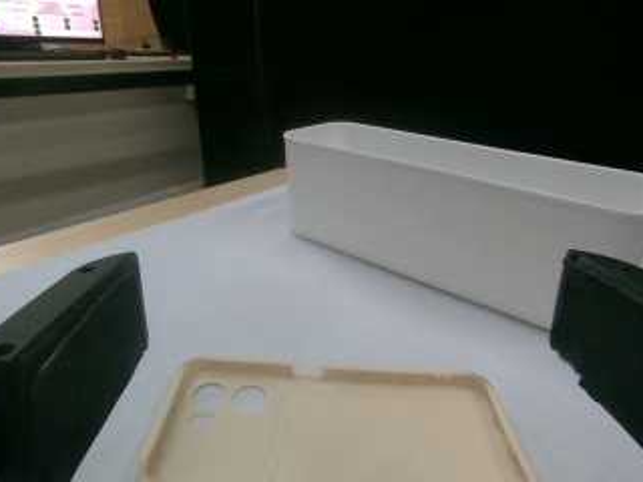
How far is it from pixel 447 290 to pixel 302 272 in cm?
11.2

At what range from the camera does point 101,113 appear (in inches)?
56.10

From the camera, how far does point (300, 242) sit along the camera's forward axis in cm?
40.0

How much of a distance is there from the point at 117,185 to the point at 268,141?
57.9cm

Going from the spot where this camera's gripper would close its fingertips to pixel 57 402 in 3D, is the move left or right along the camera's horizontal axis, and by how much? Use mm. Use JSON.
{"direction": "left", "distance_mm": 43}

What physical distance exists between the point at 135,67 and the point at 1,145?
0.46 metres

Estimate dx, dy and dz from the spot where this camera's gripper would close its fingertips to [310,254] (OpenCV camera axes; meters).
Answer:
(-0.015, 0.004, 0.266)

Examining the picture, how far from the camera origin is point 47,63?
1.20m

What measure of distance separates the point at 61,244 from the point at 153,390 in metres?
0.25

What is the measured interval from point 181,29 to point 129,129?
734 mm

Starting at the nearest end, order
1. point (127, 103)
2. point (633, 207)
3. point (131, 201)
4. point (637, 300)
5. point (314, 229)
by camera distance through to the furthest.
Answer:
1. point (637, 300)
2. point (633, 207)
3. point (314, 229)
4. point (127, 103)
5. point (131, 201)

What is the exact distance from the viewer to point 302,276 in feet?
1.14

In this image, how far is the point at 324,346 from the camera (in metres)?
0.27

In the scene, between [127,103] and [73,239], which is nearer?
[73,239]

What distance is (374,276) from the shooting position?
0.35m

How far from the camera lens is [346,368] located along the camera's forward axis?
247mm

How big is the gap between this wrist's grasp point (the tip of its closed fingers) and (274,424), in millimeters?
134

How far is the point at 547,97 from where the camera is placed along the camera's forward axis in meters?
0.85

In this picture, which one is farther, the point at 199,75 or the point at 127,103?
the point at 127,103

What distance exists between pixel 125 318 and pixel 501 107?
0.98m

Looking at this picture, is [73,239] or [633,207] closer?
[633,207]

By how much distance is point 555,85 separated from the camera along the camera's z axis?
2.735 feet

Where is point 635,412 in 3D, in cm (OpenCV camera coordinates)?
(5.1, 2.8, 7.2)

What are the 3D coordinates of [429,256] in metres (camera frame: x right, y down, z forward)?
(0.079, 0.011, 0.327)

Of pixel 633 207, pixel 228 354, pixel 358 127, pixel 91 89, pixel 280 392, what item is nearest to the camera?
pixel 280 392

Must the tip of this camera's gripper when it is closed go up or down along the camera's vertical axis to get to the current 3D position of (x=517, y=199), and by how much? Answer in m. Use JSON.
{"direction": "up", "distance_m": 0.033}

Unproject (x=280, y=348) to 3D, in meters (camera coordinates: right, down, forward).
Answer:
(-0.026, 0.066, 0.268)
